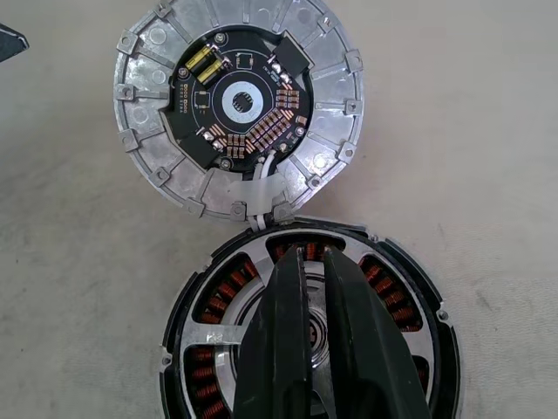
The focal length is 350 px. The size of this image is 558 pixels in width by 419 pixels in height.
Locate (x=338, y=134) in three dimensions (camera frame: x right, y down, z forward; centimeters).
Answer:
(2.3, -2.7, 12.5)

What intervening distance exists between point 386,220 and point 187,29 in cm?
11.0

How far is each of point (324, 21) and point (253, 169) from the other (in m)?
0.058

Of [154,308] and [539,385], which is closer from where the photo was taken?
[539,385]

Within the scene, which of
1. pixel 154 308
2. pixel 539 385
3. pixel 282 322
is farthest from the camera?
pixel 154 308

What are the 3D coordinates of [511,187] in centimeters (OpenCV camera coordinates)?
(10.8, -1.0, 15.5)

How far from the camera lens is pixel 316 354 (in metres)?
0.101

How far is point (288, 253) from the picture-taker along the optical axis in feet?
0.297

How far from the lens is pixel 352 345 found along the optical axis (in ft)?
0.211

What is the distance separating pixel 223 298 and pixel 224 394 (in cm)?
2.7

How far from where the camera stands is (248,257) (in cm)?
11.2

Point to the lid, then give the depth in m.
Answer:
(237,104), 0.123 m

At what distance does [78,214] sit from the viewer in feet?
0.619

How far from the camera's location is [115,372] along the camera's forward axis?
0.431ft

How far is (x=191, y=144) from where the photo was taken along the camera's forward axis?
0.123 meters

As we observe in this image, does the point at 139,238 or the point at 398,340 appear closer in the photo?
the point at 398,340

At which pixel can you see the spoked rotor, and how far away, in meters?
(221, 334), 0.102 meters

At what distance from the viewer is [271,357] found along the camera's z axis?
63 millimetres

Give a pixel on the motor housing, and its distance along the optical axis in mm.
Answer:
(179, 326), 104 mm
